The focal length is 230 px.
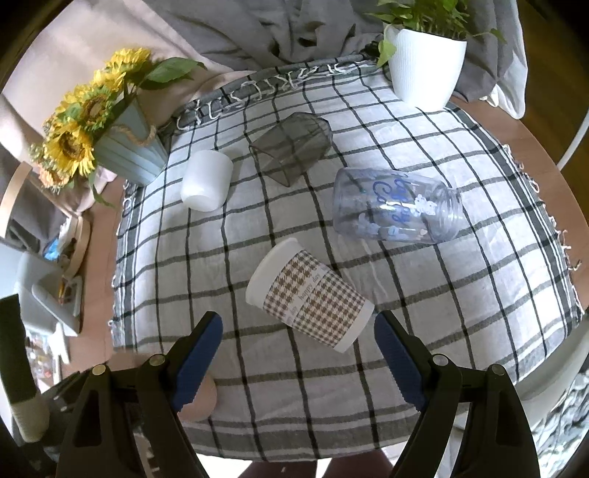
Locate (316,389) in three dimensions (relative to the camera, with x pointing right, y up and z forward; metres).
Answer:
(0.017, -0.132, 0.191)

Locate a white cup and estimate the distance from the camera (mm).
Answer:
[206,180], 253 mm

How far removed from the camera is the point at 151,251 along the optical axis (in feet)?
0.98

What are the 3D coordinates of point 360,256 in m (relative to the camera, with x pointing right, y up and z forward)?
(0.065, -0.004, 0.230)

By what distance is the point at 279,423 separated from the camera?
183mm

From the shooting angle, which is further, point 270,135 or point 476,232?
point 270,135

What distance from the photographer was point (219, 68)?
1.167 feet

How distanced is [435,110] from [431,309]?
341mm

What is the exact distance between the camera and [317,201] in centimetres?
26.6

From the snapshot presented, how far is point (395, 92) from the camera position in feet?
1.04

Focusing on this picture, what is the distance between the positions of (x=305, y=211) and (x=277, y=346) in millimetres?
155

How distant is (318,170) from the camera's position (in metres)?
0.28

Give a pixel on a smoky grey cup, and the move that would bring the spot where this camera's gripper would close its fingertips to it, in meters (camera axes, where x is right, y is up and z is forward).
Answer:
(290,146), offset (-0.010, 0.158, 0.111)

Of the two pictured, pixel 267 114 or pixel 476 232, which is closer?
pixel 476 232

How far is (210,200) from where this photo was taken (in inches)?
10.41

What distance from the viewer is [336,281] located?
17.8 centimetres

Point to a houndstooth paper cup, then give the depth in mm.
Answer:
[309,294], 168 mm

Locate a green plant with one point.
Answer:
(423, 62)

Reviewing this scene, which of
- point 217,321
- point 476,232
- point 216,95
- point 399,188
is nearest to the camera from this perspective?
point 217,321

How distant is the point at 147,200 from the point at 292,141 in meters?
0.30

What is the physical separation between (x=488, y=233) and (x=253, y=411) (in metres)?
0.34
